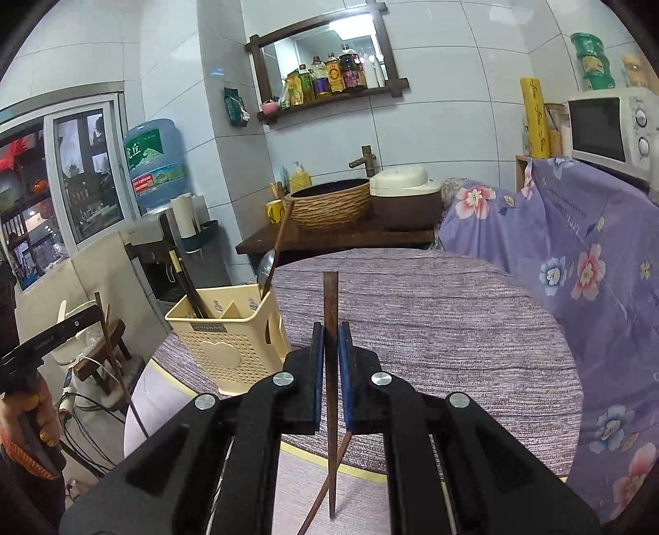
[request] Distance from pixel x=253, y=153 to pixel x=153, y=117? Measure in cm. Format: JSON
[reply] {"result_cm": 62.6}
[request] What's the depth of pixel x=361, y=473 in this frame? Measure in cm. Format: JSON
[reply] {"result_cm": 19.8}
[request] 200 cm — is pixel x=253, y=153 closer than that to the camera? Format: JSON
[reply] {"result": true}
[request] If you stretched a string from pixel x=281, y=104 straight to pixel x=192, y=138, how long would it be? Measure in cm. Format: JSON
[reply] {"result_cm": 45.5}
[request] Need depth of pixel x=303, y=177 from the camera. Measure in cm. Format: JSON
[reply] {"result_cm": 122.6}
